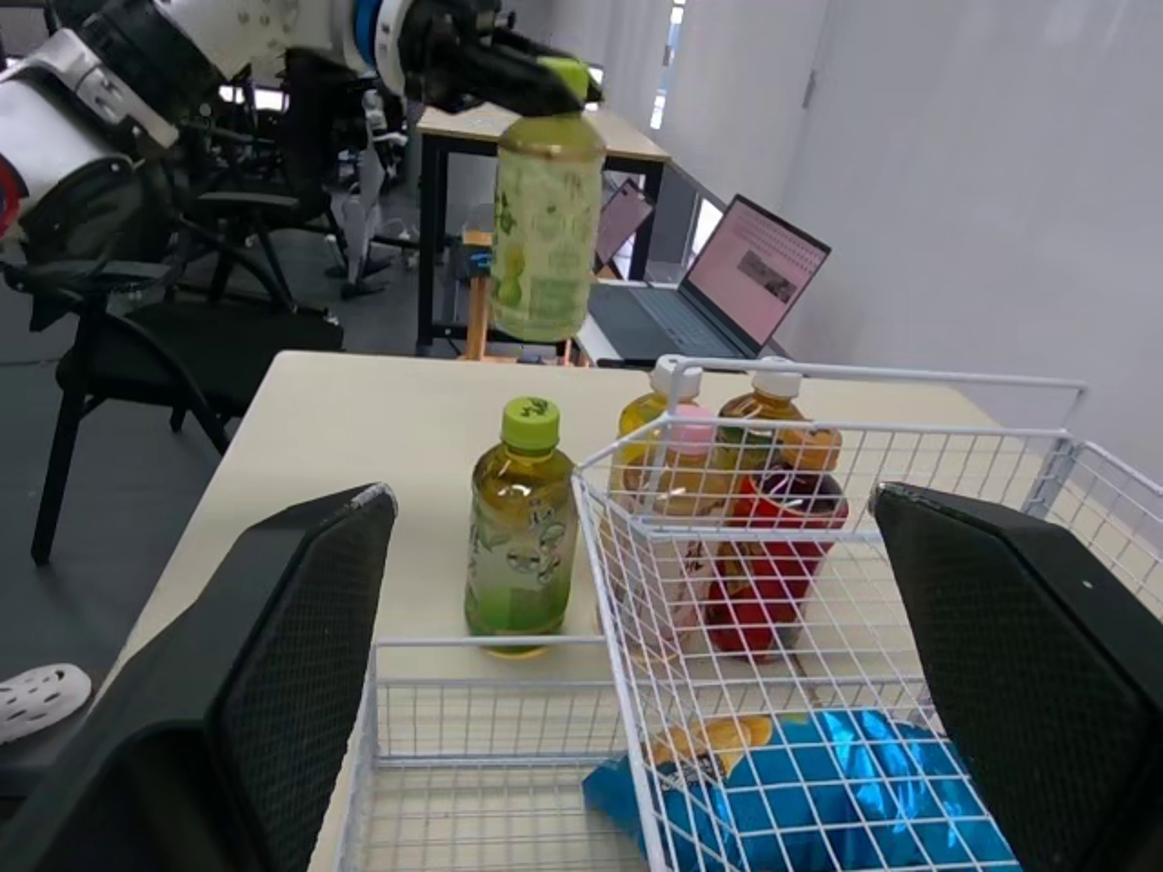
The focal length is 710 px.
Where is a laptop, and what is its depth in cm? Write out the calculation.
Location: (756, 264)
Opposite edges: (622, 355), (811, 236)
Span in the image = sqrt((811 - 622)^2 + (355 - 236)^2) = 223 px
Real span ≈ 35.5 cm
Depth = focal length * real span / span in the image = 710 * 35.5 / 223 = 113.0 cm
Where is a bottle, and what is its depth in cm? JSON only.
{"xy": [522, 536], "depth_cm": 37.1}
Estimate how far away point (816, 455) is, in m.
0.380
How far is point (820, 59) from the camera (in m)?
1.320
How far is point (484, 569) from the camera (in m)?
0.391
